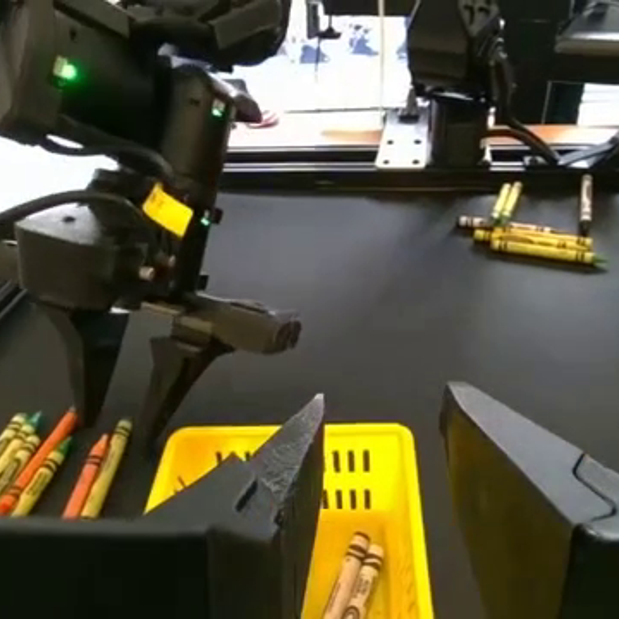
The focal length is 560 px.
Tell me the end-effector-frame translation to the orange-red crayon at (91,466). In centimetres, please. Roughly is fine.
14 cm to the left; 13 cm down; 17 cm forward
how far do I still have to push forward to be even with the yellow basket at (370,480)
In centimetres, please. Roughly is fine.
13 cm
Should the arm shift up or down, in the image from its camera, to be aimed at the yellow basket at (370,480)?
down
